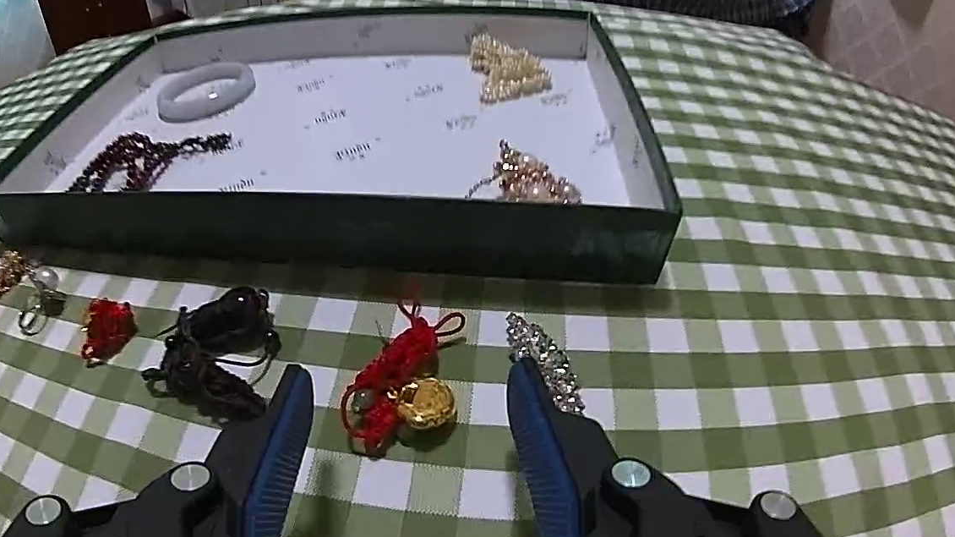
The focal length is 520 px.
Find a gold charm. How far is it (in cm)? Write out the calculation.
Pixel: (412, 388)
Edges: (397, 413), (454, 395)
Apparent size = sqrt((454 - 397)^2 + (413 - 395)^2) = 60 px
Physical size ≈ 1.7 cm
Distance from the camera = focal length * physical size / apparent size = 520 * 1.7 / 60 = 14.7 cm
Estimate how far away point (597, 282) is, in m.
0.179
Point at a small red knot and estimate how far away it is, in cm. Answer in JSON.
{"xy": [108, 329], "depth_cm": 16.9}
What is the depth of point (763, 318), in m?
0.158
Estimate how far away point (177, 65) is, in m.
0.367
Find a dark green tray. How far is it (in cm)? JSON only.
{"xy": [332, 230], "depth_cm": 18.0}
